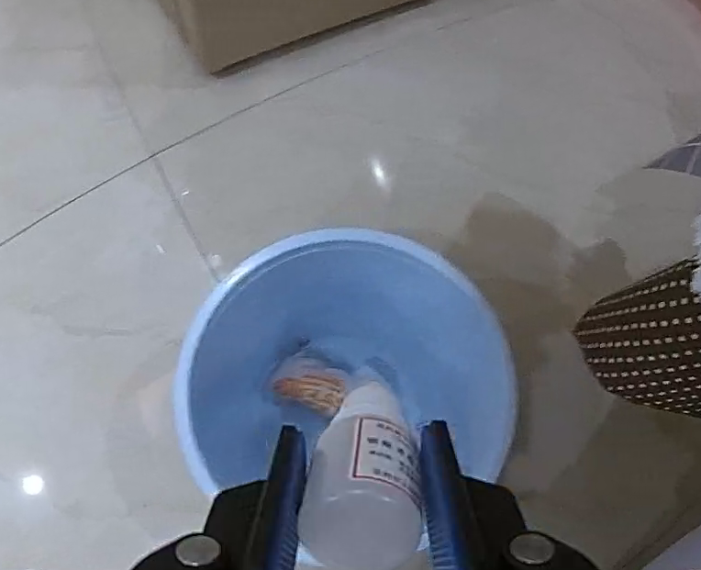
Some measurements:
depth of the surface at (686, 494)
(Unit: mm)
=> 629 millimetres
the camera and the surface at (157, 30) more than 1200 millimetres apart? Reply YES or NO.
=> NO
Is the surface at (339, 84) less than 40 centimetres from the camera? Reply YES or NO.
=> NO
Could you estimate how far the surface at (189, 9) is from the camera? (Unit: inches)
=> 24.0 inches
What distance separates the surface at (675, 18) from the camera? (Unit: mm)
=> 888 millimetres
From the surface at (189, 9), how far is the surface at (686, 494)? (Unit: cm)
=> 89.8 centimetres
